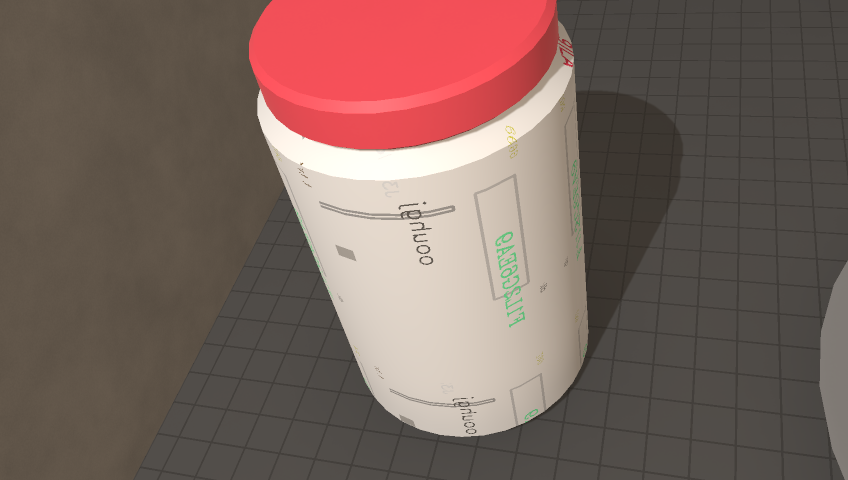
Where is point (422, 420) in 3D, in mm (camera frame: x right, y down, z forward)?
(-1, 64, 289)

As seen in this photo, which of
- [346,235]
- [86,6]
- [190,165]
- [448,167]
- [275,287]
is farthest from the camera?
[190,165]

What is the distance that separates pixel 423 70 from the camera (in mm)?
195

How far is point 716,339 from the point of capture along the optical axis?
0.306 metres

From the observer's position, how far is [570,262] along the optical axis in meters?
0.256

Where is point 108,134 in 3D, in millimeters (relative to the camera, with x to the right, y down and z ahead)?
(-165, -55, 429)

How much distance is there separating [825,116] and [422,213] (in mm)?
253

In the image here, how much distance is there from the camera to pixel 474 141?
0.200m

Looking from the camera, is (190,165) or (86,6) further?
(190,165)

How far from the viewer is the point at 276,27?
22.1 centimetres

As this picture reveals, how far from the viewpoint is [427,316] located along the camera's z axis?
0.240 metres

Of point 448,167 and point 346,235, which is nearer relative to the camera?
point 448,167

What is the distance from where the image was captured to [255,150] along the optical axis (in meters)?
0.576

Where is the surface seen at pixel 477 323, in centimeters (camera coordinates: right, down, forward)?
(1.6, 2.5, 24.4)

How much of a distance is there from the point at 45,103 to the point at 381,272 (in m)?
0.239

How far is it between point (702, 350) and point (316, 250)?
0.497 feet

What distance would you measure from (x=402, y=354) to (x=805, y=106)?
0.243 m

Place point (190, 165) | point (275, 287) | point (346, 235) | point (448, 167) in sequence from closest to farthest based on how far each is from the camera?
point (448, 167), point (346, 235), point (275, 287), point (190, 165)

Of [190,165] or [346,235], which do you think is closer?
[346,235]

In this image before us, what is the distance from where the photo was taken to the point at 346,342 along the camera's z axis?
33.6cm

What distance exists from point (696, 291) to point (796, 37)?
0.580 feet

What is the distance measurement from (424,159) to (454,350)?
0.076 m

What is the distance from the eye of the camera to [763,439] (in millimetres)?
276
